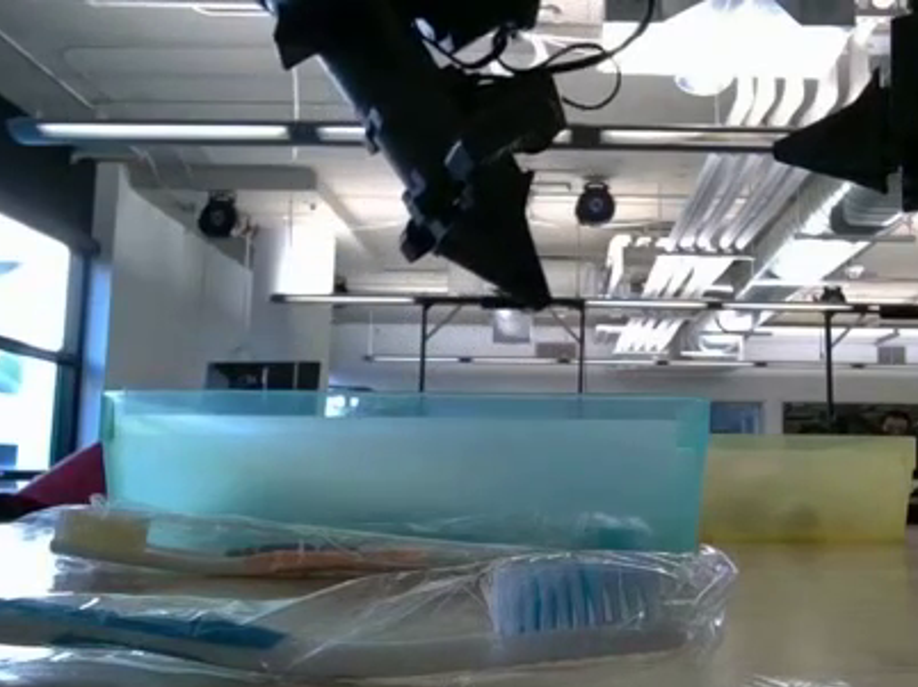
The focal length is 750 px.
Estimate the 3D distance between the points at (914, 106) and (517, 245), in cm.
22.6
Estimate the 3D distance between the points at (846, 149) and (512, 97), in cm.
23.2
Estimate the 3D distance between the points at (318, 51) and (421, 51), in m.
0.060
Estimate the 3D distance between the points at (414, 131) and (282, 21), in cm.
9.2
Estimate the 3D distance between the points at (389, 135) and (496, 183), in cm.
6.9
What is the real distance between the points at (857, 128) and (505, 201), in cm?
23.1
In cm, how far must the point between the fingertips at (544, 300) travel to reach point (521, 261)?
3.0
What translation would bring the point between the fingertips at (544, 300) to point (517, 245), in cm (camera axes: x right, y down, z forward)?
-1.6, -3.0, -1.8
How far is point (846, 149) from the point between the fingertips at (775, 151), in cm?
5.2
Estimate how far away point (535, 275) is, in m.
0.456
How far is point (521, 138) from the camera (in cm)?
36.8
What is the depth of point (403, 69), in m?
0.418
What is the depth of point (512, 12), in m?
0.459
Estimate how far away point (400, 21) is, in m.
0.423
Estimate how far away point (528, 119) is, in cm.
37.1
